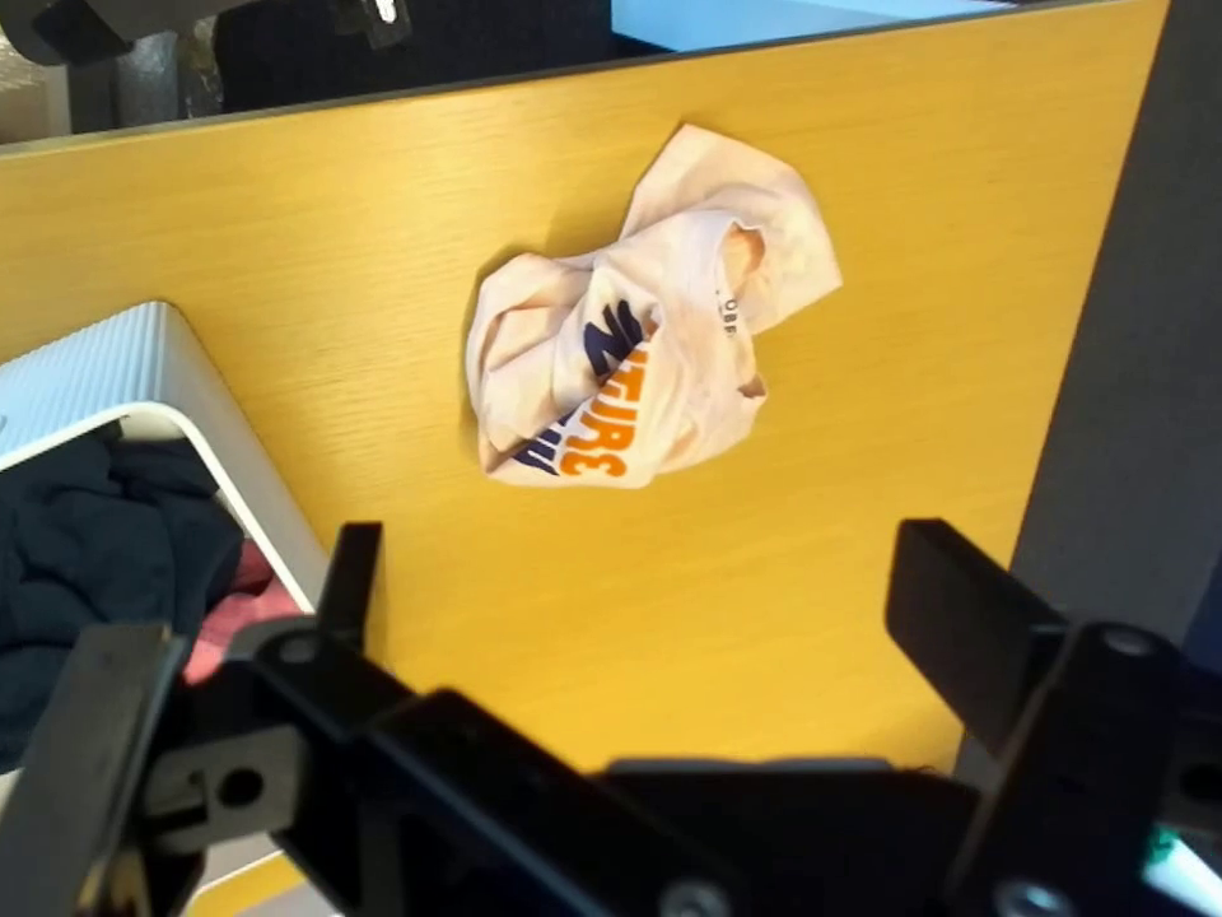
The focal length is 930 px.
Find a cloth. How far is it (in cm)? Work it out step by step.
Position in the image: (615, 386)
Opposite edges: (480, 461), (815, 204)
Apparent span = √((815 − 480)² + (461 − 204)²) = 422 px
Physical span ≈ 27.1 cm
Depth = focal length × physical span / apparent span = 930 × 27.1 / 422 = 59.7 cm
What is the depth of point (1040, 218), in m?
0.648
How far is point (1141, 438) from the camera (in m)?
1.673
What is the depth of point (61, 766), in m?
0.094
